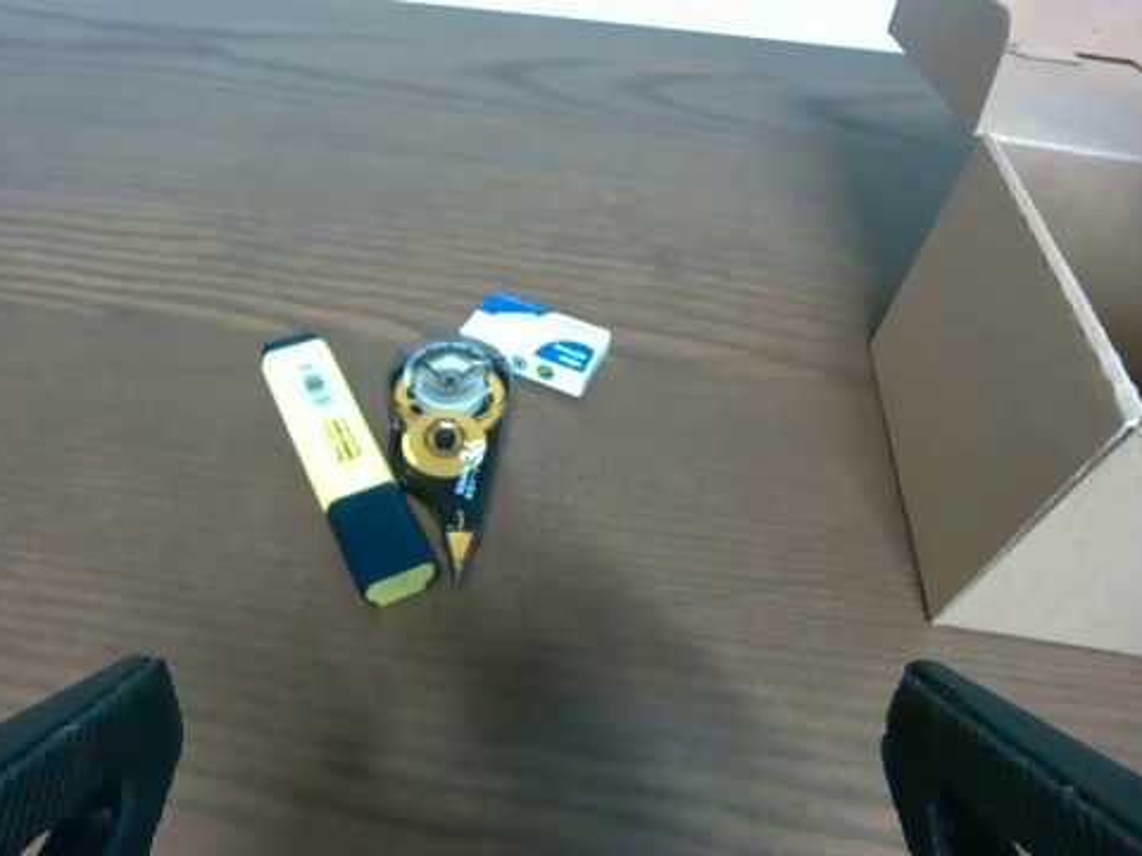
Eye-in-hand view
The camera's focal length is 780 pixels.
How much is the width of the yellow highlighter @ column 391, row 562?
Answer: 0.024m.
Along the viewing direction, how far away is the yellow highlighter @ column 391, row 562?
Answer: 0.233m.
